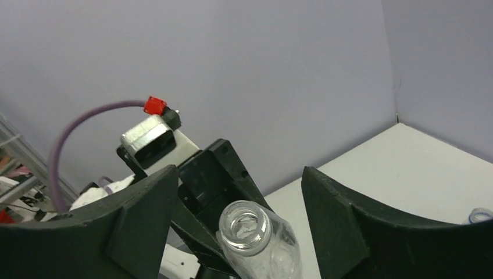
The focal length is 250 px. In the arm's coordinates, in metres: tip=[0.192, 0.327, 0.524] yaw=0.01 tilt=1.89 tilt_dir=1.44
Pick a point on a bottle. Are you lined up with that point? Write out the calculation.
Bottle: at (259, 244)
Going straight down, the gripper lands at: (259, 208)
Offset right in the image ≈ -0.005 m
Offset up in the image ≈ -0.018 m
Image right, in the arm's axes = (cos(yaw), sin(yaw)) = (cos(0.01), sin(0.01)) = (1.000, 0.010)
Image up, in the arm's axes = (-sin(yaw), cos(yaw)) = (-0.010, 1.000)
Move = offset right × image right + offset up × image up = -0.005 × (1.000, 0.010) + (-0.018) × (-0.010, 1.000) = (-0.005, -0.018) m
Goal = tip + move = (0.192, 0.327) + (-0.005, -0.018) = (0.187, 0.309) m
Distance to move = √((-0.005)² + (-0.018)²) = 0.019 m
Lined up (within 0.02 m)? 0.019 < 0.02, so yes
